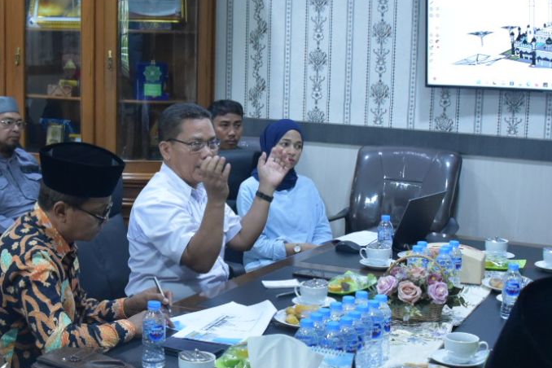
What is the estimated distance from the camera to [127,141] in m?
5.21

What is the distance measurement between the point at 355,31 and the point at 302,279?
7.67ft

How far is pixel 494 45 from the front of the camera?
4867mm

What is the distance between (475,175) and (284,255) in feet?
4.50

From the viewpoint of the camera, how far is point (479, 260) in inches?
127

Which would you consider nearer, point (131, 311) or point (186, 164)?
point (131, 311)

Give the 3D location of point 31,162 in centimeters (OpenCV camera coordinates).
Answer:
(-125, -11, 506)

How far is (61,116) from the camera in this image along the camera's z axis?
534 centimetres

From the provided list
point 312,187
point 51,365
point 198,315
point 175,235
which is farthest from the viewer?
point 312,187

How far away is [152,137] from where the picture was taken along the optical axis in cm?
525

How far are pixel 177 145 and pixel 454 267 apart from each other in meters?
1.05

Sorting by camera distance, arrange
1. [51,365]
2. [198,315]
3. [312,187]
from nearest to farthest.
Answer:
1. [51,365]
2. [198,315]
3. [312,187]

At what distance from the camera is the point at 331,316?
7.77 feet

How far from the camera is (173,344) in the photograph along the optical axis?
244 centimetres

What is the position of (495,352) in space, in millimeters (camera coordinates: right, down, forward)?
(262, 202, 1181)

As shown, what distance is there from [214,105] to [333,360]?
3.09 m

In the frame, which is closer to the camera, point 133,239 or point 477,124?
point 133,239

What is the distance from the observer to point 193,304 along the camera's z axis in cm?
290

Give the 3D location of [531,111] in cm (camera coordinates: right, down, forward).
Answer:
(125, -35, 491)

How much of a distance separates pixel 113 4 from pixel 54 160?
8.87 ft

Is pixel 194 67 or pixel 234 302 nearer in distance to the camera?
pixel 234 302

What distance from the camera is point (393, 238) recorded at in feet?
11.8

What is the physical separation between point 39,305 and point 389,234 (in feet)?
5.34
